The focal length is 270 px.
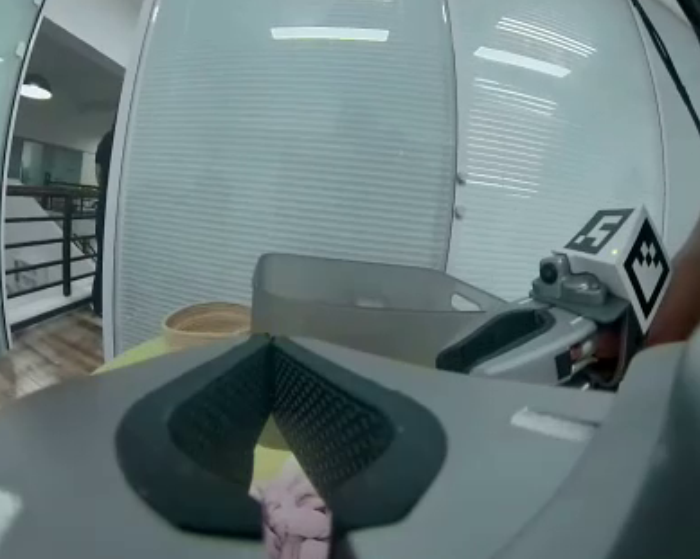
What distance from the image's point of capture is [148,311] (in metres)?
0.832

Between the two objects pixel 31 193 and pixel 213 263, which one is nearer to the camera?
pixel 213 263

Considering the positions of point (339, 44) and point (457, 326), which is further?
point (339, 44)

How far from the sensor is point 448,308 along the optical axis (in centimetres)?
56.4

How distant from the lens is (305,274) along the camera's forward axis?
22.39 inches

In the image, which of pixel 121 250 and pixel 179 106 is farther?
pixel 121 250

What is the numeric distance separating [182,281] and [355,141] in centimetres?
73.7

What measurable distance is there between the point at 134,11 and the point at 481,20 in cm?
285.7

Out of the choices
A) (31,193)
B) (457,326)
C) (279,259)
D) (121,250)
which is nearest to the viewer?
(457,326)

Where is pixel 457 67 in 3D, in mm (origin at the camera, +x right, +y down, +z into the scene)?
(401, -651, 729)

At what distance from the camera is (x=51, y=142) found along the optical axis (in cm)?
124.6

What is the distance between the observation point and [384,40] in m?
0.689

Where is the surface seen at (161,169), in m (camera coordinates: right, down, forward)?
(-0.624, -0.349, 0.706)

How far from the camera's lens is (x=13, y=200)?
0.855 metres

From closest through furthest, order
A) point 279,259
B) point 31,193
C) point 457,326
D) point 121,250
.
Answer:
1. point 457,326
2. point 279,259
3. point 121,250
4. point 31,193

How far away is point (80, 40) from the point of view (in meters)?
0.822

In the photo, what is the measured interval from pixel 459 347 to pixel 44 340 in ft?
7.445

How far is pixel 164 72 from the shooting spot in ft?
2.005

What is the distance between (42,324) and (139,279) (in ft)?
5.089

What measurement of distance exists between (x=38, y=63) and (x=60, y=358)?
7.667 feet

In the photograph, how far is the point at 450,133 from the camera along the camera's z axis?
0.789 metres

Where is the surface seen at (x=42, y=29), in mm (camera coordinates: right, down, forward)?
(-2027, -1630, 532)

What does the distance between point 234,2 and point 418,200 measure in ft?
3.136
